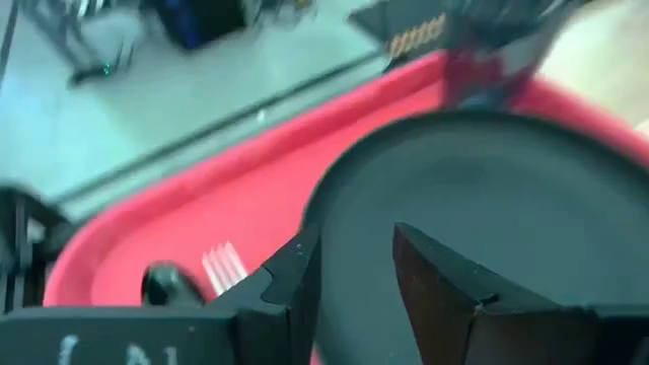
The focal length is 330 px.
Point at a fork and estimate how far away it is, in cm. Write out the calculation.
Pixel: (225, 266)
Edges: (207, 275), (239, 259)
Span in the image = √((239 − 207)² + (275 − 259)²) = 36 px
Physical span ≈ 2.7 cm
Distance from the camera = focal length × physical span / span in the image = 330 × 2.7 / 36 = 24.8 cm
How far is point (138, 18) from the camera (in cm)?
223.5
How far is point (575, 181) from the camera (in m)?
0.243
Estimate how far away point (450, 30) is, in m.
0.245
